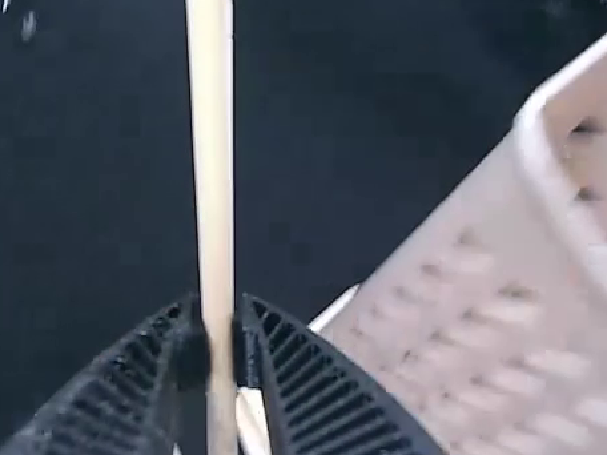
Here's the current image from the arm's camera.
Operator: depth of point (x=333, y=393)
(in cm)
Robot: Around 10.1 cm
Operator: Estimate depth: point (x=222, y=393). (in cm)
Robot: Around 12.9 cm
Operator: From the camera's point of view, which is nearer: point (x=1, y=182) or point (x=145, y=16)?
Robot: Point (x=1, y=182)
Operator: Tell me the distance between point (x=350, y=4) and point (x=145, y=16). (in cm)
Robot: Around 13.6 cm
